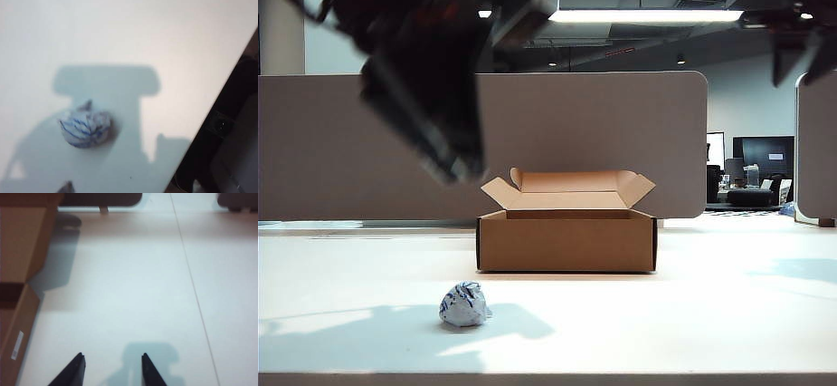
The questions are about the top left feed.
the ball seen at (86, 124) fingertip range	102 mm
